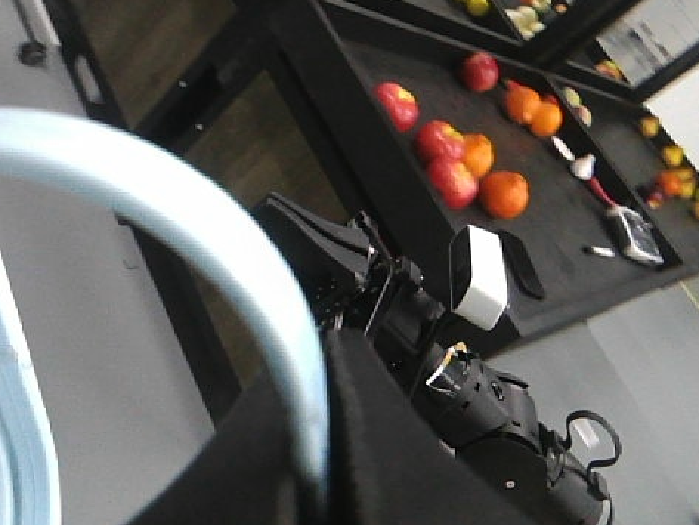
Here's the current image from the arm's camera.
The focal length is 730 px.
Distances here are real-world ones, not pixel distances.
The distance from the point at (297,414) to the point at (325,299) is thirty-six centimetres.
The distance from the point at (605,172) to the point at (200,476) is two hundred twenty centimetres.
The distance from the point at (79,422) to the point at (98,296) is twenty-eight centimetres.
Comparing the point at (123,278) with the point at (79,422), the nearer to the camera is the point at (79,422).
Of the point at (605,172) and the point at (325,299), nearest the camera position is the point at (325,299).
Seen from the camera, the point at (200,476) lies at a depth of eight centimetres.
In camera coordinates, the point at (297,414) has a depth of nine centimetres.
